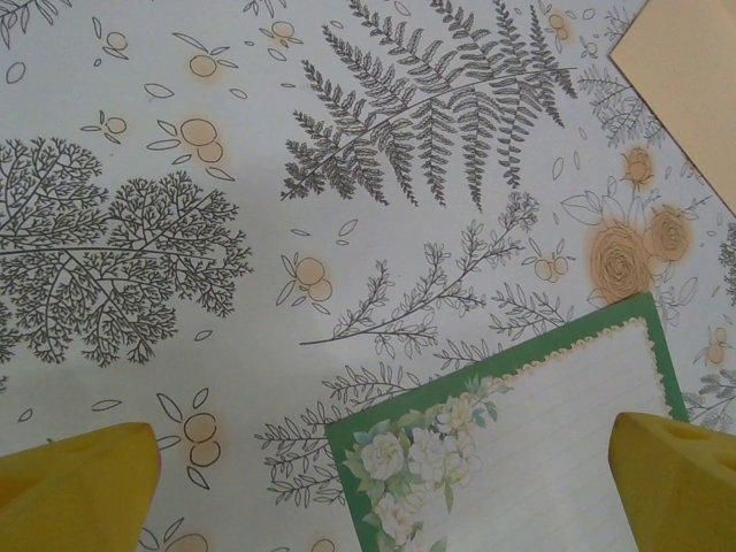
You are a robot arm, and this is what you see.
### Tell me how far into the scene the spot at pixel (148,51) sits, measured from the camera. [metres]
0.148 m from the camera.

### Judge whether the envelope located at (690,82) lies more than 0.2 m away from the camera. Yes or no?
yes

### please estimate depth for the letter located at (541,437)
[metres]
The depth is 0.187 m.

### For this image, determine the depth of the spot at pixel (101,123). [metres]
Estimated at 0.140 m.

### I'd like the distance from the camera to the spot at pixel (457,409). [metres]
Approximately 0.174 m.

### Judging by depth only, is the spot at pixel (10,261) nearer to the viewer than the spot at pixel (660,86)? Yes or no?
yes

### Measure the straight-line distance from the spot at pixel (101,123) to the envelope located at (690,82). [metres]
Somewhere around 0.298 m.

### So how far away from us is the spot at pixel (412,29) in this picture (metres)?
The depth is 0.188 m.

